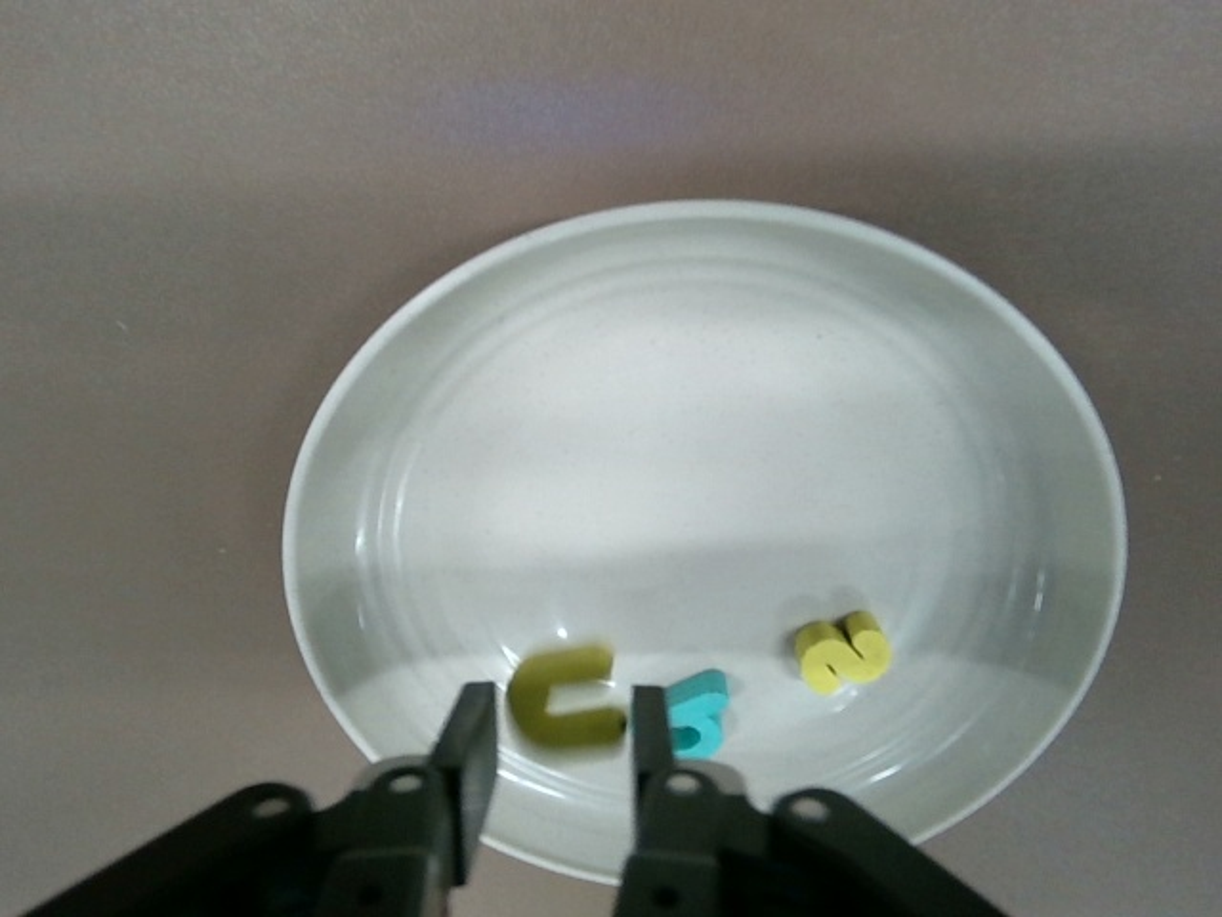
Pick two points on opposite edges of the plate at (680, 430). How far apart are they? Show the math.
Actual size ~ 18.2 cm
Edges: (306, 440), (1123, 564)
Size in pixels = sqrt((1123 - 306)**2 + (564 - 440)**2) = 826 px
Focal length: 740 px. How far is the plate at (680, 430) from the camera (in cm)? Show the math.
Depth = focal length * actual size / size in pixels = 740 * 18.2 / 826 = 16.3 cm
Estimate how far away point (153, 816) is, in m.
0.258
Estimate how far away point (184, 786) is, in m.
0.250
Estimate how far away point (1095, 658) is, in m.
0.173
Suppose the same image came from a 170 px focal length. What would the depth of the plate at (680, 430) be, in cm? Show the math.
Depth = focal length * actual size / size in pixels = 170 * 18.2 / 826 = 3.7 cm
